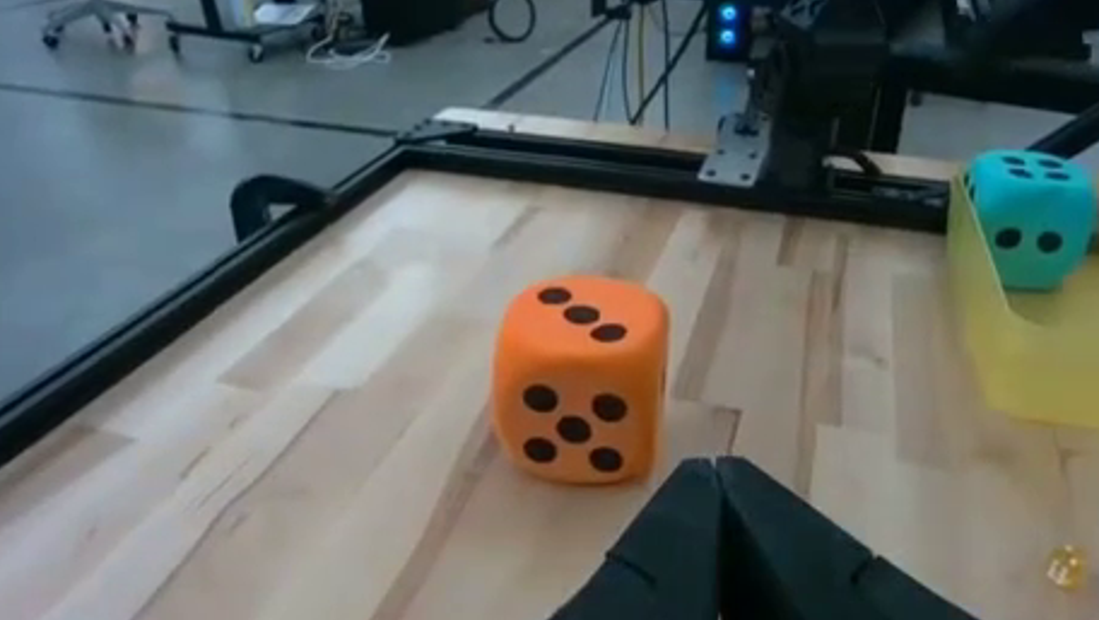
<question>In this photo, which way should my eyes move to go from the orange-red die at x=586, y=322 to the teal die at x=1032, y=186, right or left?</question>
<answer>Right.</answer>
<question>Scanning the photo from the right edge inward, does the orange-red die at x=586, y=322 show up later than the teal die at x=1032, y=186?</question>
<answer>Yes.</answer>
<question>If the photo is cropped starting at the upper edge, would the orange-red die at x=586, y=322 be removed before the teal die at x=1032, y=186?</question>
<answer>No.</answer>
